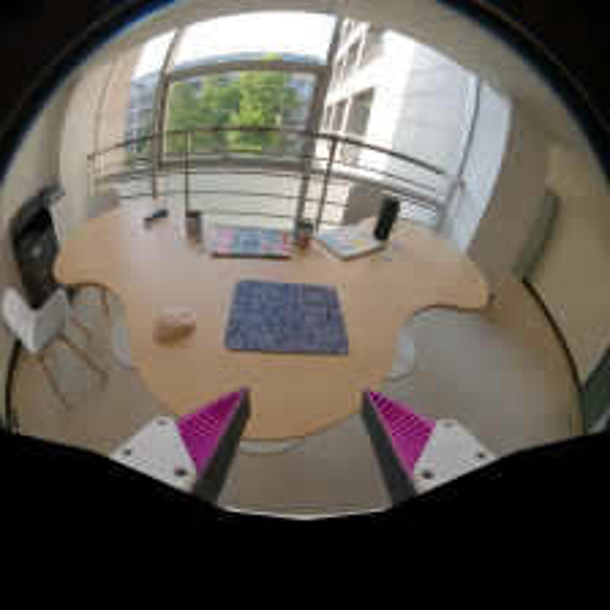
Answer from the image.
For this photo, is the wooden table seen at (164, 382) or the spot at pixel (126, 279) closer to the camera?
the wooden table seen at (164, 382)
